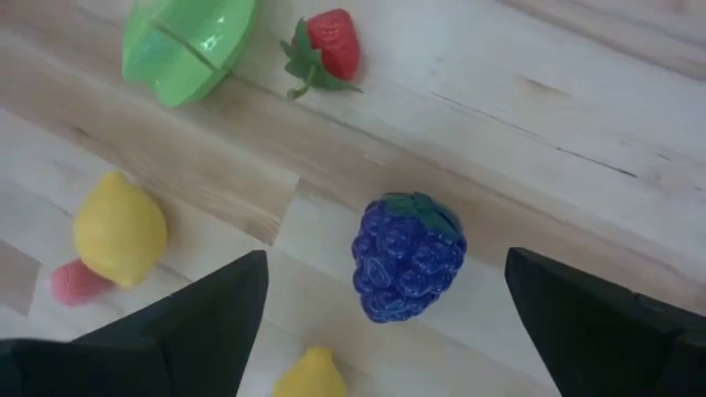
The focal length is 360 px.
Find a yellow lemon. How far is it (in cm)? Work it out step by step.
Position in the image: (118, 222)
Endpoints: (83, 204), (157, 260)
Size in pixels = sqrt((157 - 83)^2 + (260 - 204)^2) = 93 px
Actual size ≈ 4.6 cm
Depth = focal length * actual size / size in pixels = 360 * 4.6 / 93 = 17.8 cm
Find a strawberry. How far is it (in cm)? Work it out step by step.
Position in the image: (322, 51)
Endpoints: (289, 58), (359, 48)
Size in pixels = sqrt((359 - 289)^2 + (58 - 48)^2) = 71 px
Actual size ≈ 3.1 cm
Depth = focal length * actual size / size in pixels = 360 * 3.1 / 71 = 15.7 cm
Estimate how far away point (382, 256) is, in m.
0.144
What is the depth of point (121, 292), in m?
0.229
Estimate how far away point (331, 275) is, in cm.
19.7
